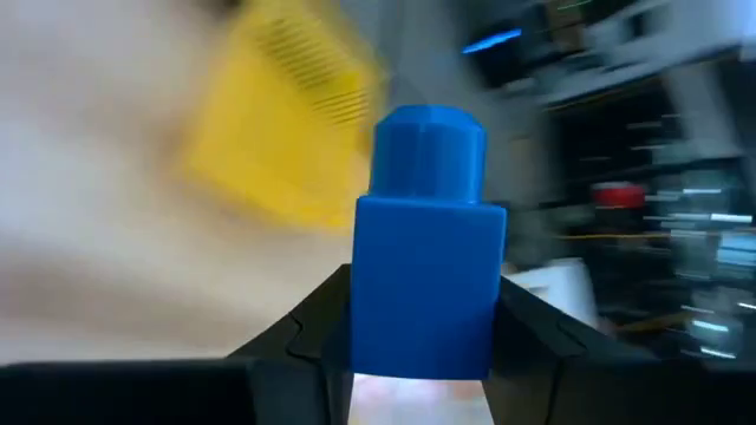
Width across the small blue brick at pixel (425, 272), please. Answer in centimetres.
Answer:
Maybe 3.1cm.
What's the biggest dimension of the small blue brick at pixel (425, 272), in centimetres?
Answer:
That's around 6.1cm.
